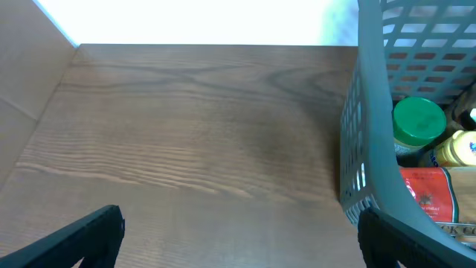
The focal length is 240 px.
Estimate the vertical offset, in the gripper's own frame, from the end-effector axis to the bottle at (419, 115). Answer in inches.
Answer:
down: 2.0
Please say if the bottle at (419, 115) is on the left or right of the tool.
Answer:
right
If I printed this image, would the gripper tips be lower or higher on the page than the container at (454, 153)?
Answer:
lower
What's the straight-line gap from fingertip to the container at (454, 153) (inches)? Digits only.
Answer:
13.3
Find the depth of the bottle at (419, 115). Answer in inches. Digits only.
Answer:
13.0
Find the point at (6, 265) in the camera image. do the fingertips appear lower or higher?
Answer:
higher
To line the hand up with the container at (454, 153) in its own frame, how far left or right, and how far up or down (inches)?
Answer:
right: 10.5 and down: 3.2
